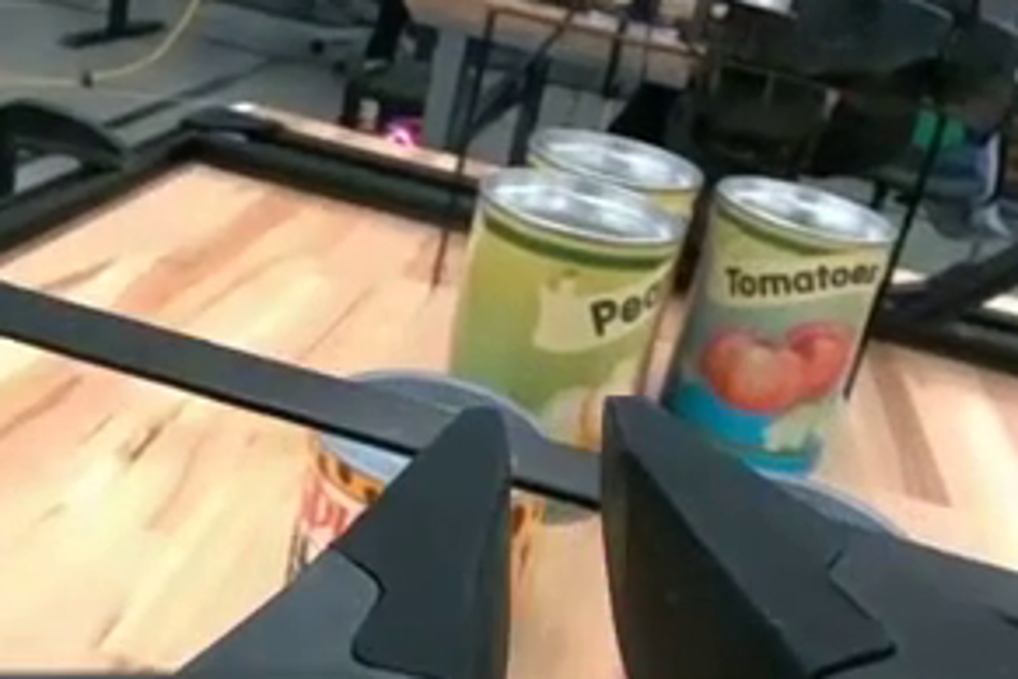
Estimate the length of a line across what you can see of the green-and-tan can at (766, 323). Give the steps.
Actual span ~ 6.2 cm
Endpoints: (693, 305), (859, 347)
Apparent span = sqrt((859 - 693)**2 + (347 - 305)**2) = 171 px
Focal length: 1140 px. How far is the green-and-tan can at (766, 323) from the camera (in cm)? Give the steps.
Distance = focal length * actual span / apparent span = 1140 * 6.2 / 171 = 41.3 cm
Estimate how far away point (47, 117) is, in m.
0.693
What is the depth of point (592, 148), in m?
0.448
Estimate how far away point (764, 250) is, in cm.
40.3
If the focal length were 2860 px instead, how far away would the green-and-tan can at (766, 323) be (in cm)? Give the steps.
Distance = focal length * actual span / apparent span = 2860 * 6.2 / 171 = 103.7 cm
